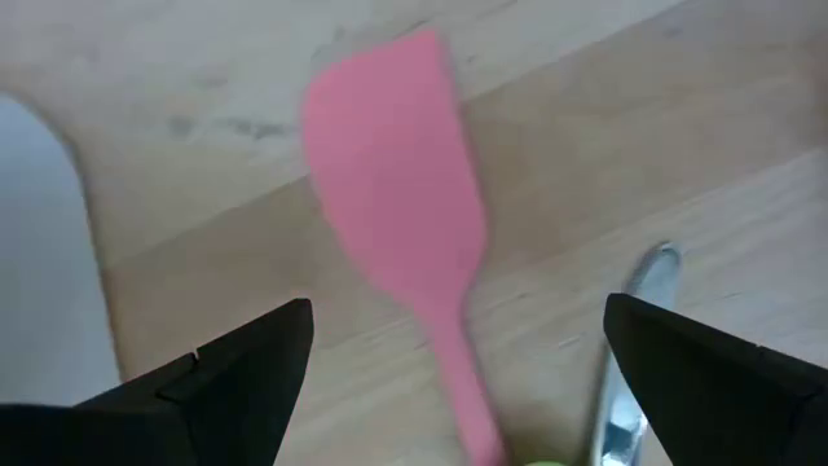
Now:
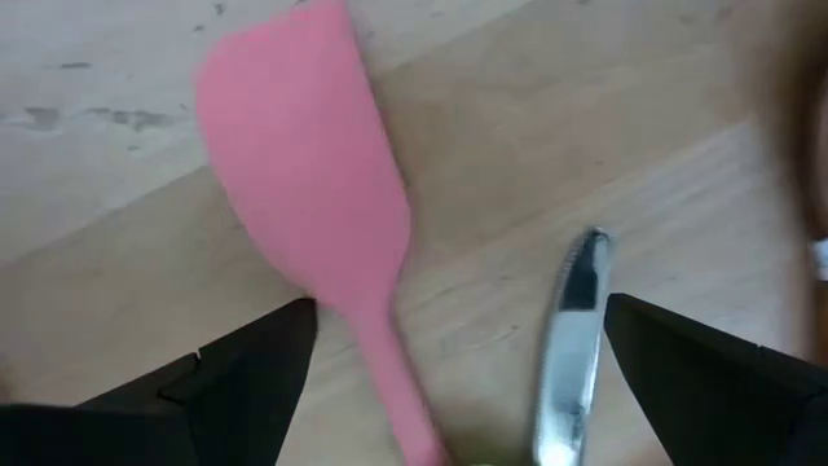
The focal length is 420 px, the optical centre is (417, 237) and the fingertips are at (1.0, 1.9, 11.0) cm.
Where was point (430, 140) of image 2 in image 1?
[512, 158]
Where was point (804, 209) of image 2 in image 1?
out of view
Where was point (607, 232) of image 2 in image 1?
[676, 248]
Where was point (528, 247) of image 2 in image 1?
[598, 260]
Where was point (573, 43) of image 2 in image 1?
[655, 72]
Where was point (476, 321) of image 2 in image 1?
[543, 327]
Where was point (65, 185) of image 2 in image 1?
[190, 188]
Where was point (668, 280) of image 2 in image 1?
[733, 296]
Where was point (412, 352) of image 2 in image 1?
[480, 354]
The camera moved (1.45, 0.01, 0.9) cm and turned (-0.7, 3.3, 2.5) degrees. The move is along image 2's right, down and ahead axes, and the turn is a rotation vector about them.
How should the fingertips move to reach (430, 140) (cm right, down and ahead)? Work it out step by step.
Same point in image 1: (512, 158)
Lens distortion: small
With the camera's turn undone = (512, 158) rotated by (0.7, -3.3, -2.5) degrees = (483, 150)
Parallax in x = 483 - 430 = 53 px
Pixels from centre = 483 - 417 = 66 px
Depth = (focal length * move right - pixels from centre * move ahead) / parallax = (420 * 1.45 - 66 * 0.9) / 53 = (609 - 59.4) / 53 = 549.6 / 53 = 10.4 cm
Right of the camera = (x - centre x) * depth / focal length = (430 - 417) * 10.4 / 420 = 0.3 cm
Down from the camera = (y - centre y) * depth / focal length = (140 - 237) * 10.4 / 420 = -2.4 cm
From the fingertips = (right, down, depth) - fingertips = (0.3, -2.4, 10.4) - (1.0, 1.9, 11.0) = (-0.7, -4.3, -0.6) cm
Between the fingers? no
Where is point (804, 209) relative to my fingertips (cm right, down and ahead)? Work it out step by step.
Same point in image 1: out of view, so can't triangulate
Depth by eye ~ 11.2 cm
Right of the camera ~ 10.5 cm
Down from the camera ~ -0.8 cm
From the fingertips = (right, down, depth) - fingertips = (10.5, -0.8, 11.2) - (1.0, 1.9, 11.0) = (9.5, -2.7, 0.2) cm
Between the fingers? no
